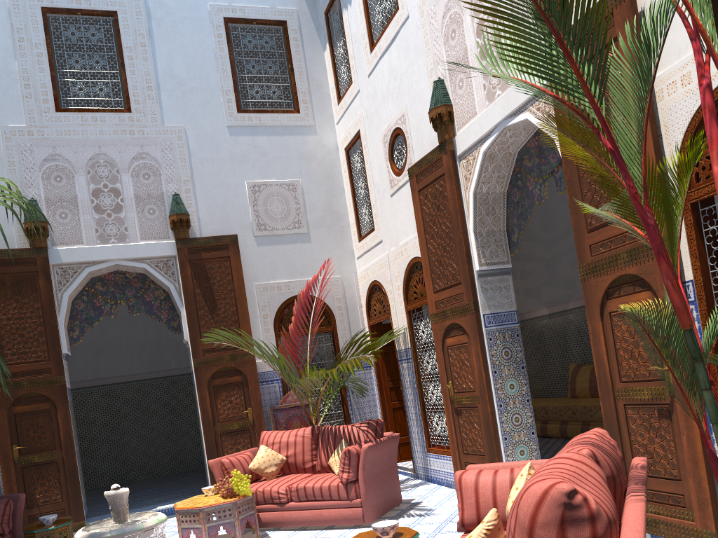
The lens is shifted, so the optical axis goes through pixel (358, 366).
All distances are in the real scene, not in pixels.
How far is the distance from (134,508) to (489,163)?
4.33 metres

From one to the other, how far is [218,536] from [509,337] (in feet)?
8.32

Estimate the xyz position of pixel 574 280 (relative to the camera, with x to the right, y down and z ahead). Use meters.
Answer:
(2.35, -0.93, 6.68)

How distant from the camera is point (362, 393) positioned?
6182mm

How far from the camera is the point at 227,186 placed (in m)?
5.99

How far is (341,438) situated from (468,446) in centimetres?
94

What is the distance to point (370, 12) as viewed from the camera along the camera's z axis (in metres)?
5.37

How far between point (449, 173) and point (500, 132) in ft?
1.81

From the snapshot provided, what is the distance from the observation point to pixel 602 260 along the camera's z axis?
2.99 metres

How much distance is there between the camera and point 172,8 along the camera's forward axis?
5.93m

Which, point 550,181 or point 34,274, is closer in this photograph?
point 34,274

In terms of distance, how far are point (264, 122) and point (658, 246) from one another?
524cm

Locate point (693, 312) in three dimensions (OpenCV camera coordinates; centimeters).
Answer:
(143, -23, 262)

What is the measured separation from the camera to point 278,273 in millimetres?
6090

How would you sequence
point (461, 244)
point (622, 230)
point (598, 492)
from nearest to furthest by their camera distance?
point (598, 492) → point (622, 230) → point (461, 244)

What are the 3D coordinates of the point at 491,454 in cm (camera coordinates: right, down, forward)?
(90, 61, 421)

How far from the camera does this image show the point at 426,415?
533 cm

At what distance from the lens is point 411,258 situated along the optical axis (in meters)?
5.12

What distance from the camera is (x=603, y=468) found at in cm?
185

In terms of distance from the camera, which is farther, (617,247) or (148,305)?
(148,305)

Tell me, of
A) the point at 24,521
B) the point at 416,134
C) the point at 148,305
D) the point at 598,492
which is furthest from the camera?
the point at 148,305

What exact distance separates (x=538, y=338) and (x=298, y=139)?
3.61 m

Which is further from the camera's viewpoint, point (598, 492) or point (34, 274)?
point (34, 274)
